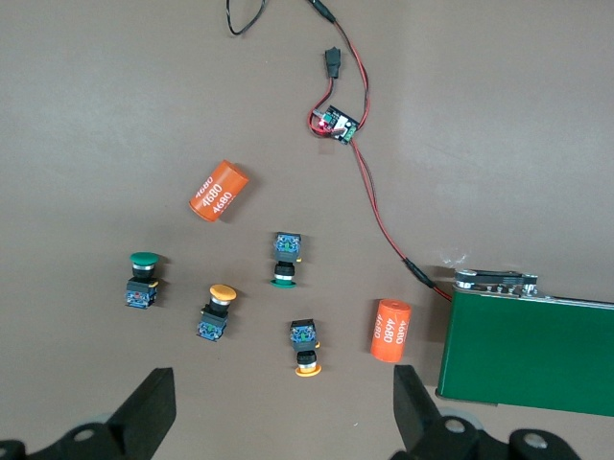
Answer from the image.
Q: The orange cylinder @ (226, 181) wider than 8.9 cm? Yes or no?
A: No.
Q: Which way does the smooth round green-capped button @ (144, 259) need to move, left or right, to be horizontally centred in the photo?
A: right
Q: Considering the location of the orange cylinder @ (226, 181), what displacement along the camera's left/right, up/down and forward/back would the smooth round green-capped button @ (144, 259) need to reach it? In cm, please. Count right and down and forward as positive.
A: +12.8, -10.7, -3.6
